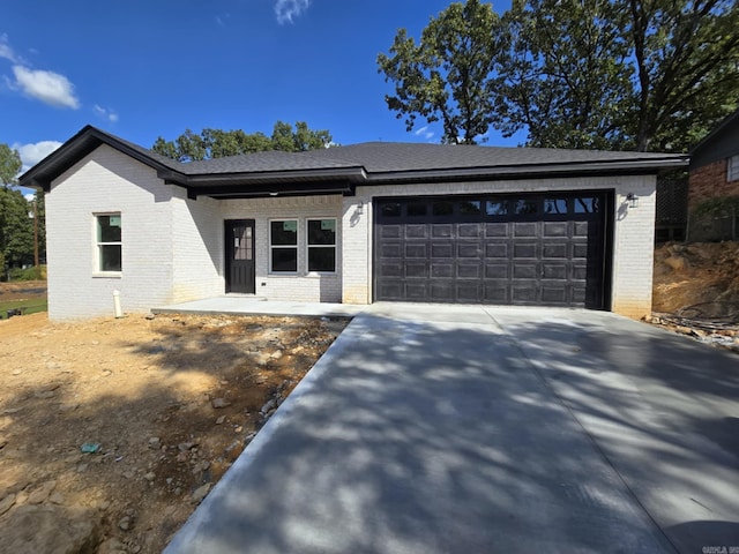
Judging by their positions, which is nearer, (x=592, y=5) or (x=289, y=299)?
(x=289, y=299)

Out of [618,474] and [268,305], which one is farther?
[268,305]

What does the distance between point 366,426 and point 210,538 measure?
3.90 ft

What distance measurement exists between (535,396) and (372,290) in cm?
531

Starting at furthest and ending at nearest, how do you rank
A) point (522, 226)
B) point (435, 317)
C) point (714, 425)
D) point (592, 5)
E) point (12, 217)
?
1. point (12, 217)
2. point (592, 5)
3. point (522, 226)
4. point (435, 317)
5. point (714, 425)

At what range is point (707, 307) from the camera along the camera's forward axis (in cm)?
710

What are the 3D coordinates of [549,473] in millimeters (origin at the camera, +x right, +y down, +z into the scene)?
(1073, 1177, 1918)

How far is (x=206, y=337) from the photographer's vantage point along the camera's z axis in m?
5.41

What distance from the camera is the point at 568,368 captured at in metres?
3.59

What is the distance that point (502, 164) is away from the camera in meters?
6.94

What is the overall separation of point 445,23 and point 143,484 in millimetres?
21452

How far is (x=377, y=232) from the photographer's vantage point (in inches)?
315

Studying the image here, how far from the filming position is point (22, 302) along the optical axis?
17.4 meters

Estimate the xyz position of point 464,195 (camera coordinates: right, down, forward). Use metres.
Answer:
(2.22, -1.90, 7.48)

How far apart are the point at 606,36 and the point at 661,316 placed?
1521 centimetres

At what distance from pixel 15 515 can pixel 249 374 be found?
210cm

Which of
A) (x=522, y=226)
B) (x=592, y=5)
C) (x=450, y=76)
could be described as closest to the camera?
(x=522, y=226)

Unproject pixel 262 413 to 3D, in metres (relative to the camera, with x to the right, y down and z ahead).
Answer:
(-0.98, 1.25, 2.94)

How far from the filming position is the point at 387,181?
768cm

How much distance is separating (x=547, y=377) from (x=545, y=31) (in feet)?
61.6

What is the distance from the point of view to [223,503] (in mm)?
1708

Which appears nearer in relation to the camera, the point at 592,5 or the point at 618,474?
the point at 618,474

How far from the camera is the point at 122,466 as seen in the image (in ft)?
7.55
